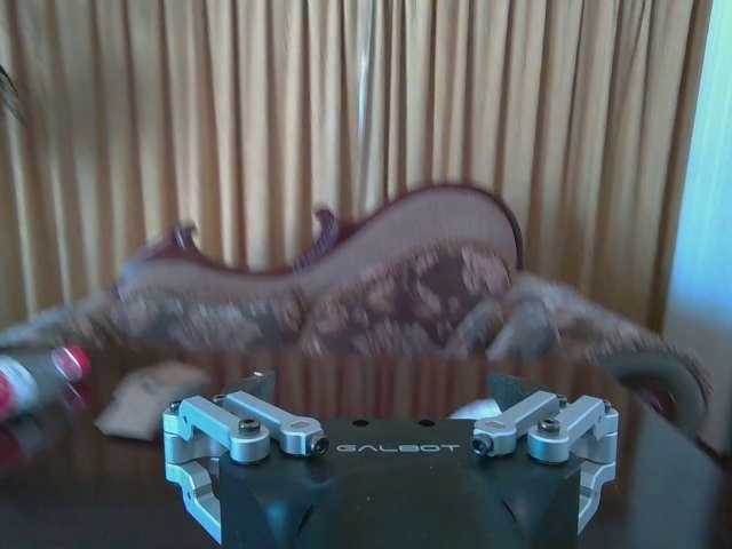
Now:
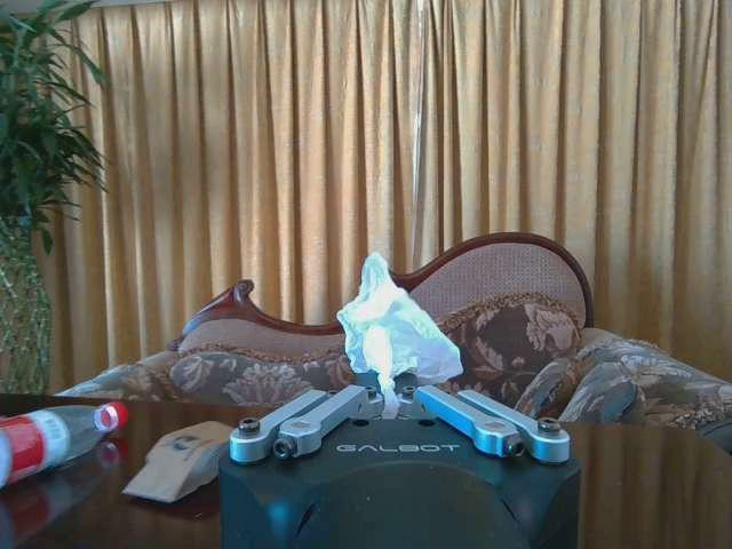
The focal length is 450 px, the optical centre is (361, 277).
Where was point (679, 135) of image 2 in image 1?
[611, 90]
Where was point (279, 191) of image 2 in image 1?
[219, 128]
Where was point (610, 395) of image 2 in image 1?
[532, 336]
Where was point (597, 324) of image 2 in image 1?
[526, 265]
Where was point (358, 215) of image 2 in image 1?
[303, 157]
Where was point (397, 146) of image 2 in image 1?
[343, 86]
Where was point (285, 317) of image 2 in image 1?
[227, 259]
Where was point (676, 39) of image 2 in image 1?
out of view
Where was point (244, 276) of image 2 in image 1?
[181, 216]
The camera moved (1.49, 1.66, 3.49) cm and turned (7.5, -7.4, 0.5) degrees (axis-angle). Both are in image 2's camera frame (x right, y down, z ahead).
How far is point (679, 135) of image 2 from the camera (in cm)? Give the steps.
Same point in image 1: (611, 90)
Lens distortion: small
With the camera's turn undone = (611, 90) rotated by (-7.5, 7.4, -0.5) degrees = (678, 141)
Shift in y = 141 − 135 = 6 px, too small to triangulate
Estimated depth ≈ 212.2 cm
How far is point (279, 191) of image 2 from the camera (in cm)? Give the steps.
Same point in image 1: (219, 128)
Lens distortion: small
With the camera's turn undone = (219, 128) rotated by (-7.5, 7.4, -0.5) degrees = (283, 195)
Shift in x = 283 − 279 = 4 px, too small to triangulate
Estimated depth ≈ 238.3 cm
